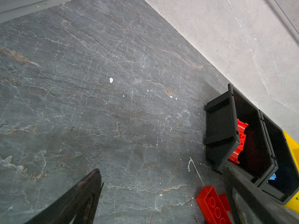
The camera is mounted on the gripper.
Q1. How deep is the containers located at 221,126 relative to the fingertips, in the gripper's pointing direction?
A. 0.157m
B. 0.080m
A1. A. 0.157m

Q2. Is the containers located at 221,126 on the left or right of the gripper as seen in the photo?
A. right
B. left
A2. A. right

